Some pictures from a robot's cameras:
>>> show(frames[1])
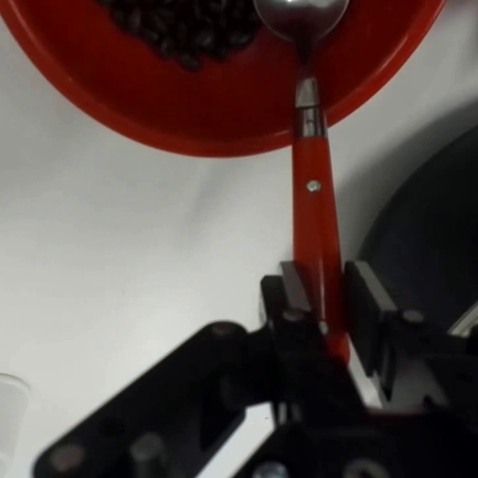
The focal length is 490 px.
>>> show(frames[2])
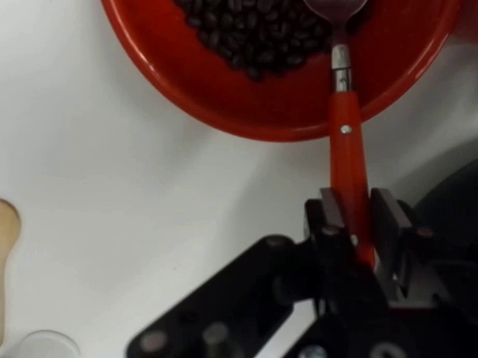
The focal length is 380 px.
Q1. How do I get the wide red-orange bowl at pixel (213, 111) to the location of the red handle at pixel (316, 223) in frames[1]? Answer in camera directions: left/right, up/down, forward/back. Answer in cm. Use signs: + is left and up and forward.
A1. [-3.7, -4.9, -4.2]

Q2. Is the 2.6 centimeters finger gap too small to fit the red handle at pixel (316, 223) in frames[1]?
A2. Nope.

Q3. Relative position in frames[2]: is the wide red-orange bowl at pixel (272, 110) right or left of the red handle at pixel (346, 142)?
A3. left

